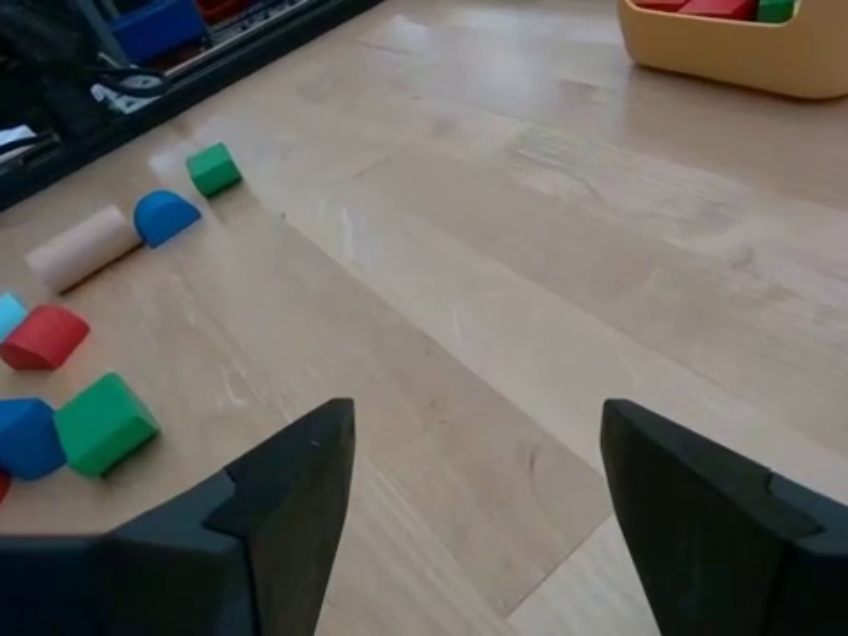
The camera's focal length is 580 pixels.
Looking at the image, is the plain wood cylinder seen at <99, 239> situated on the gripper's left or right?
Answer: Left
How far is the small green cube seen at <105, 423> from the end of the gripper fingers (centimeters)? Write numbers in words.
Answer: Eighteen centimetres
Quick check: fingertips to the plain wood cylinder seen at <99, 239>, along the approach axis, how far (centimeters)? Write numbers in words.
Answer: Twenty-five centimetres
